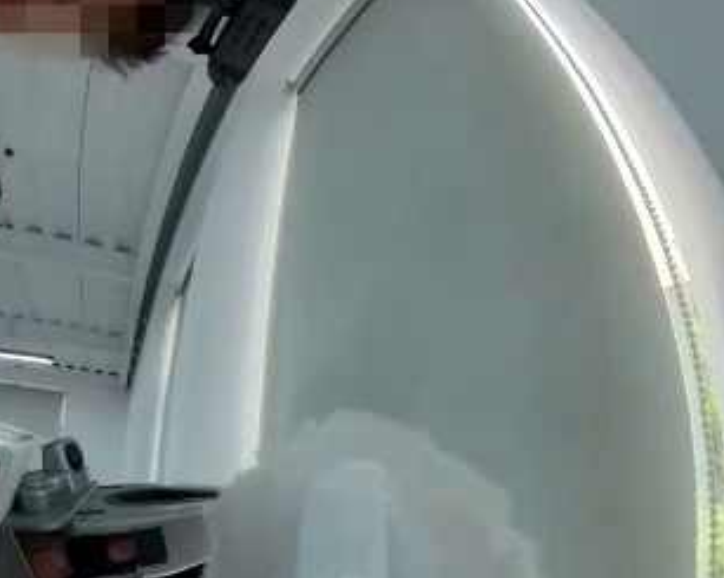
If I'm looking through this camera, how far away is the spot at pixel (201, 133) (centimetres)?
Close to 179.0 centimetres.
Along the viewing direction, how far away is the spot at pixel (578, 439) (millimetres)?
The spot at pixel (578, 439) sits about 240 millimetres away.
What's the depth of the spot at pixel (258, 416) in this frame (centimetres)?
About 76.0 centimetres.
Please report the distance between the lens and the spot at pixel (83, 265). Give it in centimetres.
Approximately 230.9 centimetres.
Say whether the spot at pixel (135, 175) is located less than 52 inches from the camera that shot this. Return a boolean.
False
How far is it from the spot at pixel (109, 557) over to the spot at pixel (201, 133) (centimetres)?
203.6 centimetres or so.
